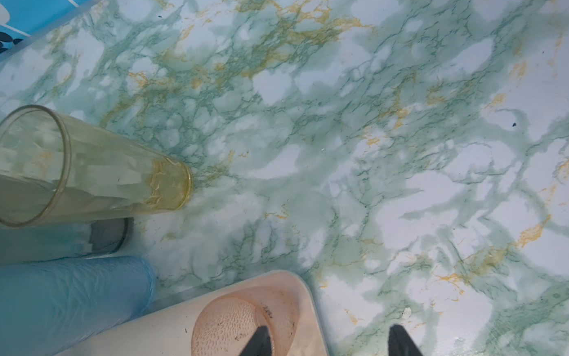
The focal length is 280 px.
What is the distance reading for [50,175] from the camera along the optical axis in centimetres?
27.4

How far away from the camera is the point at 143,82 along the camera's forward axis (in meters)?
0.396

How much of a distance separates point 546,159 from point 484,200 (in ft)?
0.203

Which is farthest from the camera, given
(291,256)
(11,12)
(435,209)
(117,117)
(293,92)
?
(11,12)

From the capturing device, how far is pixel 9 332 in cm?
22.4

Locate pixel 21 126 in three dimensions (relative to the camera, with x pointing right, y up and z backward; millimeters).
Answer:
(-196, 36, -246)

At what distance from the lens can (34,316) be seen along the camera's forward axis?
9.42 inches

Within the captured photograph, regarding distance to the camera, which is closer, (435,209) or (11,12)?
(435,209)

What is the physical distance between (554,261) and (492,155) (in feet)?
0.323

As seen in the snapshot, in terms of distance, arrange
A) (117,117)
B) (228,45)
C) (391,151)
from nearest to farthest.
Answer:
(391,151)
(228,45)
(117,117)

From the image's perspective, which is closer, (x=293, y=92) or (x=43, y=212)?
(x=43, y=212)

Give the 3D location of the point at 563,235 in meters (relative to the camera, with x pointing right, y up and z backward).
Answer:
(0.237, -0.046, -0.198)

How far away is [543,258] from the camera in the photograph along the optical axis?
20.2 cm

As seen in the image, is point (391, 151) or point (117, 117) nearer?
point (391, 151)

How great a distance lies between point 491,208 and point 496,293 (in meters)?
0.070

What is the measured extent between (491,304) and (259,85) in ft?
1.028

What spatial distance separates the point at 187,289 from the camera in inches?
13.14

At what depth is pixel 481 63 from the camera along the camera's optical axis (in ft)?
0.784

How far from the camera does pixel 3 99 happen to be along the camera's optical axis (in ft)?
1.625

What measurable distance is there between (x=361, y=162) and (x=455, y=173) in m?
0.089

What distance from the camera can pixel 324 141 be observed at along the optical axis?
0.954 feet

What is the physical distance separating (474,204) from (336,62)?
194 millimetres

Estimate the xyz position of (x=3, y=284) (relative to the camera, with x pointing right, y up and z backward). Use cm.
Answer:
(-20.0, -7.3, -23.5)
